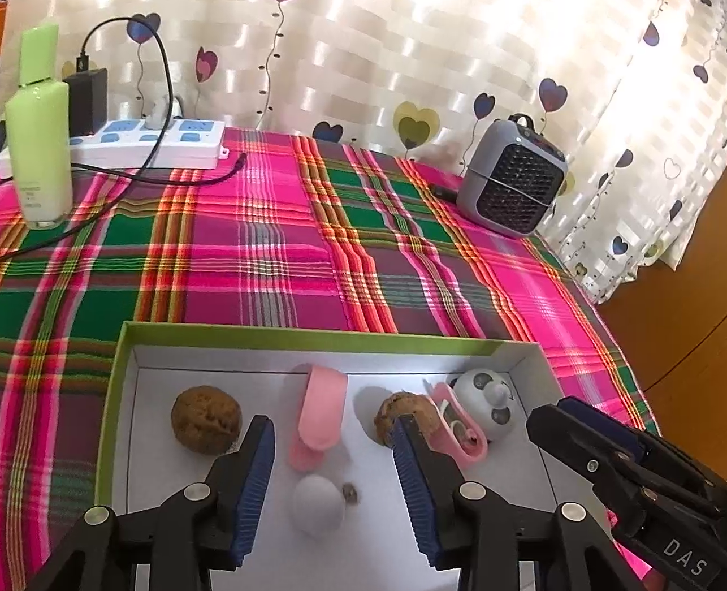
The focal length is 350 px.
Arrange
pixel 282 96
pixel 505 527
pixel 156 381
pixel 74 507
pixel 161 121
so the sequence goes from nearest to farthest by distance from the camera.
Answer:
1. pixel 505 527
2. pixel 74 507
3. pixel 156 381
4. pixel 161 121
5. pixel 282 96

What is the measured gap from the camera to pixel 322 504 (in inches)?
4.58

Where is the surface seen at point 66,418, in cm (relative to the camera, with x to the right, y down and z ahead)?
(-13.5, 5.3, 10.9)

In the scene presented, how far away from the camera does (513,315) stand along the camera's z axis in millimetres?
290

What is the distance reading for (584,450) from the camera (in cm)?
10.8

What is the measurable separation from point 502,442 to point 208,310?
0.630ft

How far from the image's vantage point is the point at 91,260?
0.174 m

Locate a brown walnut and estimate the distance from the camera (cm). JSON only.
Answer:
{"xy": [206, 418], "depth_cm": 11.9}

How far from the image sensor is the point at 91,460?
0.103 metres

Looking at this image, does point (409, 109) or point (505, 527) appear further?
point (409, 109)

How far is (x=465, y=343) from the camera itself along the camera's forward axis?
188 mm

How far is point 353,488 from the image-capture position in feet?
0.460

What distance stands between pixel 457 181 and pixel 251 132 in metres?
0.292

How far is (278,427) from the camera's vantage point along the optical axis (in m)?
0.150

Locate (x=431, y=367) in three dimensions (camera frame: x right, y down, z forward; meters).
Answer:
(0.040, 0.041, 0.197)

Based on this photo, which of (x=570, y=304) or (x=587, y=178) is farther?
(x=587, y=178)

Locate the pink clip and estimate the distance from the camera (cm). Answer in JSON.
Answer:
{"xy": [315, 415], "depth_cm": 13.6}

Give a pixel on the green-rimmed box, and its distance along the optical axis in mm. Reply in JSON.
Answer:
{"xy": [242, 331], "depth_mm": 142}

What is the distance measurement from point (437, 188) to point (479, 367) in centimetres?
28.3

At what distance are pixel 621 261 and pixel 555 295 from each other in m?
0.592
